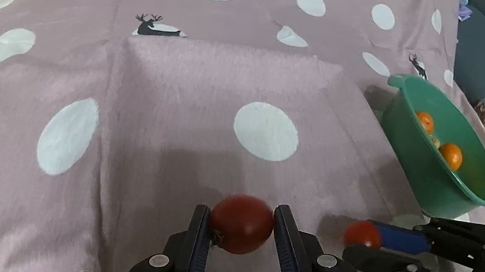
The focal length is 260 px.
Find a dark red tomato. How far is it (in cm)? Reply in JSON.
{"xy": [241, 221], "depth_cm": 10.6}
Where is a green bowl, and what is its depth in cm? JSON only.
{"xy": [445, 192], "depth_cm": 20.5}
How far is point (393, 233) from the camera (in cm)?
15.9
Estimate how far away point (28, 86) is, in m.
0.190
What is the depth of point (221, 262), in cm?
17.1
